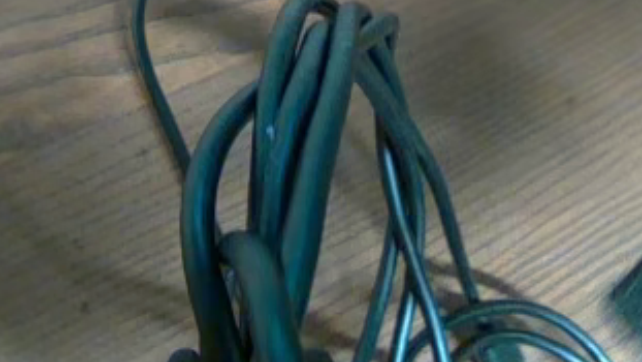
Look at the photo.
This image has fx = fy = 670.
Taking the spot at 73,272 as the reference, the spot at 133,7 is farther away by 3.2 centimeters.
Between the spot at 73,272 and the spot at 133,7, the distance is 10.1 centimeters.
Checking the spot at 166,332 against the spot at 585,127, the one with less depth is the spot at 166,332.
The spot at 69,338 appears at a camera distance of 20.7 centimeters.
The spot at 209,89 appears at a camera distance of 24.6 centimeters.
